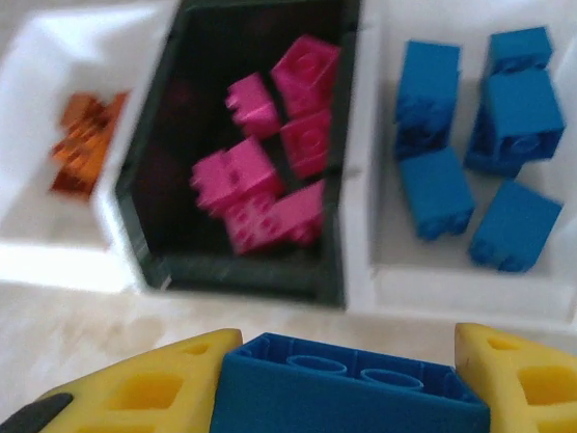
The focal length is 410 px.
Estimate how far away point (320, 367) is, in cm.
8.1
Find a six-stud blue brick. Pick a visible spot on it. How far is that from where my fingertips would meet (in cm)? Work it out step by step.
Where the fingertips would meet: at (332, 349), depth: about 9.3 cm
Six-stud blue brick: at (430, 74), depth: about 22.6 cm
Forward = object depth - fingertip depth = 22.6 - 9.3 = 13.3 cm
Right of the fingertips: about 5.5 cm
Down from the fingertips: about -10.3 cm
Straight-line distance = sqrt(forward^2 + right^2 + down^2) = sqrt(13.3^2 + 5.5^2 + (-10.3)^2) = 17.7 cm
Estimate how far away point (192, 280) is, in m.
0.228
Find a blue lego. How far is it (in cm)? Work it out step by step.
Position in the image: (286, 388)
Edges: (218, 386), (467, 386)
Size in the image = 467 - 218 = 249 px
Real size: about 4.3 cm
Distance from the camera = focal length * real size / size in the image = 410 * 4.3 / 249 = 7.1 cm
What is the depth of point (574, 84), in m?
0.205
